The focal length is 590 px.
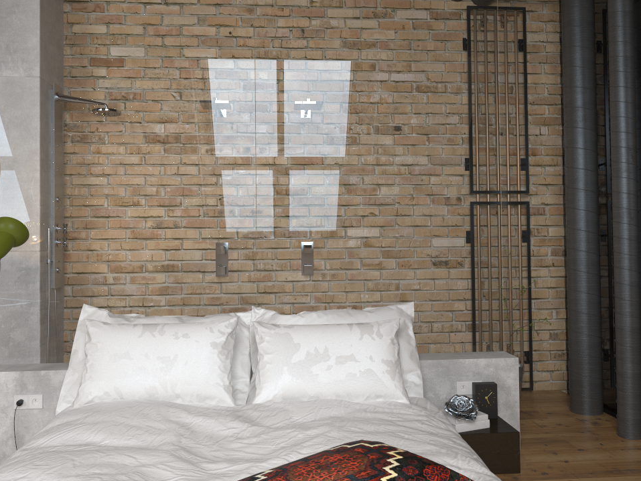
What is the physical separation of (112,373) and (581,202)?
2999 mm

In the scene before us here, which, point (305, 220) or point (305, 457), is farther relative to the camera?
point (305, 220)

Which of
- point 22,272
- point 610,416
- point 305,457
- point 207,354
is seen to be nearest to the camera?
point 305,457

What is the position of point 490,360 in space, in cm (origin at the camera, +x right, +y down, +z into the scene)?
(92, 64, 319)

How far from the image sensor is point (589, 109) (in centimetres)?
384

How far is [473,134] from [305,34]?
1116 mm

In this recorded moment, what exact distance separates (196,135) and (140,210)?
512 mm

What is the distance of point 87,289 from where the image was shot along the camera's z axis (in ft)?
10.7

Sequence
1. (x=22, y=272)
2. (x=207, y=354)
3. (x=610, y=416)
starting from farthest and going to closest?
(x=610, y=416) → (x=22, y=272) → (x=207, y=354)

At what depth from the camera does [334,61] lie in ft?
11.1

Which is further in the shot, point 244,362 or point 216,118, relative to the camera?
point 216,118

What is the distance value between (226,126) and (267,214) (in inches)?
21.2

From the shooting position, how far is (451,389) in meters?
3.17

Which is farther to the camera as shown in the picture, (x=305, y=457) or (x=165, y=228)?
(x=165, y=228)

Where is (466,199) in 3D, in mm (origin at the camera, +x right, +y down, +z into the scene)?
(841, -233, 3408)

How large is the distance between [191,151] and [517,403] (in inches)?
88.7

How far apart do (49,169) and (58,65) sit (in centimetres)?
57

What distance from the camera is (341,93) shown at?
11.1 feet

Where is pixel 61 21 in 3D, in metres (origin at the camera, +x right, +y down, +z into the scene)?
(-1.42, -1.20, 3.27)

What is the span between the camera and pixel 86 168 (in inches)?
129

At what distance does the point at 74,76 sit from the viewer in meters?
3.27

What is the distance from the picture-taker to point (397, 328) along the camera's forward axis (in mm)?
2909

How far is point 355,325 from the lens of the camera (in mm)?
2872
